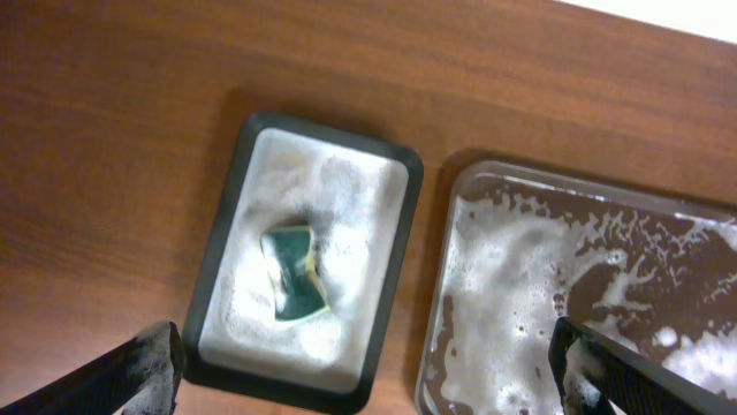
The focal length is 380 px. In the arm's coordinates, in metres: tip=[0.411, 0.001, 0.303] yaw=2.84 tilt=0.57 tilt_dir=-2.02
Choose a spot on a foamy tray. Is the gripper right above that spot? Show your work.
Foamy tray: at (318, 176)
Where the gripper would land: (341, 269)
Error right in the image ≈ -0.027 m
Error up in the image ≈ 0.100 m
Image right, in the arm's axes = (cos(yaw), sin(yaw)) = (cos(2.84), sin(2.84)) = (-0.955, 0.297)
Image up, in the arm's axes = (-sin(yaw), cos(yaw)) = (-0.297, -0.955)
Move = error right * image right + error up * image up = -0.027 * (-0.955, 0.297) + 0.100 * (-0.297, -0.955) = (-0.004, -0.104) m
Goal = tip + move = (0.411, 0.001) + (-0.004, -0.104) = (0.407, -0.103) m
Length of the move = sqrt((-0.004)^2 + (-0.104)^2) = 0.104 m
Lined up (within 0.02 m)? 0.104 >= 0.02, so no
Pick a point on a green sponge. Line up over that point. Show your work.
Green sponge: at (288, 241)
Where the gripper would land: (341, 269)
Error right in the image ≈ -0.053 m
Error up in the image ≈ 0.029 m
Image right, in the arm's axes = (cos(yaw), sin(yaw)) = (cos(2.84), sin(2.84)) = (-0.955, 0.297)
Image up, in the arm's axes = (-sin(yaw), cos(yaw)) = (-0.297, -0.955)
Move = error right * image right + error up * image up = -0.053 * (-0.955, 0.297) + 0.029 * (-0.297, -0.955) = (0.042, -0.043) m
Goal = tip + move = (0.411, 0.001) + (0.042, -0.043) = (0.453, -0.042) m
Length of the move = sqrt(0.042^2 + (-0.043)^2) = 0.060 m
Lined up before moving (within 0.02 m)? 0.060 >= 0.02, so no
